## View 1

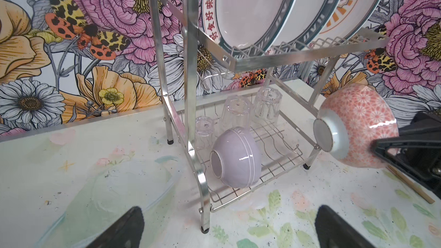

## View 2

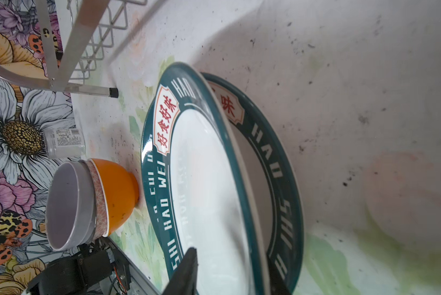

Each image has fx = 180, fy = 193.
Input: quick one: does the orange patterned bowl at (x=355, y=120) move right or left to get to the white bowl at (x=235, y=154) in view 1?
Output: left
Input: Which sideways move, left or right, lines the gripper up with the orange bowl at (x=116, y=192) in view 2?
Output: left
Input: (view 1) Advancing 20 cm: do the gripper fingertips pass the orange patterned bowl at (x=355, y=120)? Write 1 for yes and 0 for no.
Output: 1
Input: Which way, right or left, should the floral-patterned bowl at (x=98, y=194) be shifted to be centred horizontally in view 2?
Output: right
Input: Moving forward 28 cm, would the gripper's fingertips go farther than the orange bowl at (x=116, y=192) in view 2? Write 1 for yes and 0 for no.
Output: 1
